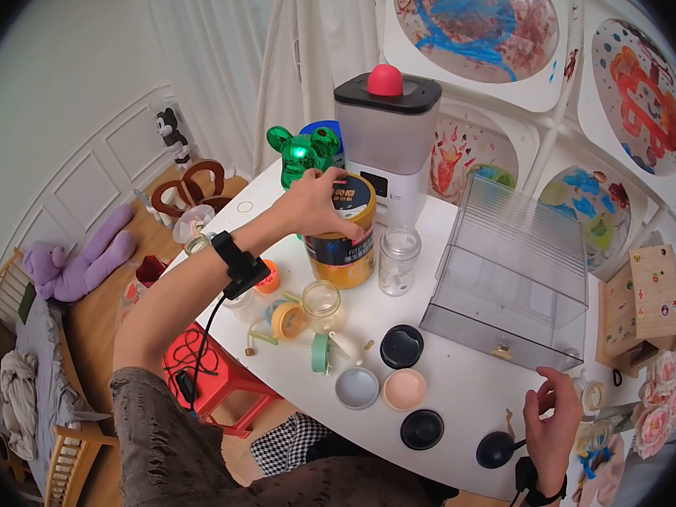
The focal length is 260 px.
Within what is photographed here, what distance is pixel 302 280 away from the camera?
0.56 m

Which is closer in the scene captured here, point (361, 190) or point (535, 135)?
point (361, 190)

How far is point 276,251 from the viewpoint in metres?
0.57

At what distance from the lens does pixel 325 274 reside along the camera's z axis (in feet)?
1.55

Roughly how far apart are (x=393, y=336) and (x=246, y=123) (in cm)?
152.0

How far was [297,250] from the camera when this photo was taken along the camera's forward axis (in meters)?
0.58

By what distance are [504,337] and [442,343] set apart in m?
0.12

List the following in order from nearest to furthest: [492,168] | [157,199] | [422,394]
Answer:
[422,394]
[492,168]
[157,199]

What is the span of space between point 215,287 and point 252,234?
0.240 ft

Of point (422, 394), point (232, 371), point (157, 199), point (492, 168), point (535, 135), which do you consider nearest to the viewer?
point (422, 394)

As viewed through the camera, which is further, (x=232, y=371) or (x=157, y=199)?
(x=157, y=199)

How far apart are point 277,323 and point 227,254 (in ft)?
0.69

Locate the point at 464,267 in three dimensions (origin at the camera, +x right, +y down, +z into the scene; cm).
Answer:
(27.5, 3.0, 51.5)

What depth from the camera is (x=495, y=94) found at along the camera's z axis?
0.43m

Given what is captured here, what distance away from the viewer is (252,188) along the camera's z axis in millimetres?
732

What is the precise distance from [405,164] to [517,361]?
1.421 feet

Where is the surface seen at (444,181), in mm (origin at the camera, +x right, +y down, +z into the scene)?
(342, -229, 758)

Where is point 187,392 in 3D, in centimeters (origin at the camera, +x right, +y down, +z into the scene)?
(-47.8, 44.6, 63.4)

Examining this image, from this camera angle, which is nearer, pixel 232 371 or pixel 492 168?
pixel 492 168

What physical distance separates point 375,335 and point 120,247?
202.3 cm

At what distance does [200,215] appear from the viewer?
1033 mm

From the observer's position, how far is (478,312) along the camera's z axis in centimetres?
46.0

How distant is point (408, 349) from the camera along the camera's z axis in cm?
42.8
